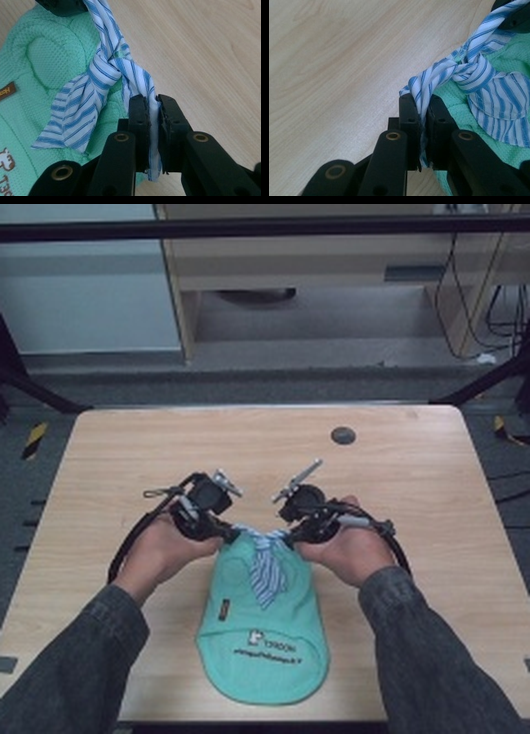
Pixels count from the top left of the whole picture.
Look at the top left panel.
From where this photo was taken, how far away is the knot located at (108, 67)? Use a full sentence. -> From where the picture was taken, the knot located at (108, 67) is about 10 cm away.
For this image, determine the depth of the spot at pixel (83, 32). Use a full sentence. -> The distance between the lens and the spot at pixel (83, 32) is 13 cm.
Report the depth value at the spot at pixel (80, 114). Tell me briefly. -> The depth of the spot at pixel (80, 114) is 12 cm.
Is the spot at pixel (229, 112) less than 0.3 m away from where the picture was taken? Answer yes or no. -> yes
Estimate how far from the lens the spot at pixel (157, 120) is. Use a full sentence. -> The camera is separated from the spot at pixel (157, 120) by 9 cm.
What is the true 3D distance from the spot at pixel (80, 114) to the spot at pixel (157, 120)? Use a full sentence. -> The straight-line distance between the spot at pixel (80, 114) and the spot at pixel (157, 120) is 6 cm.
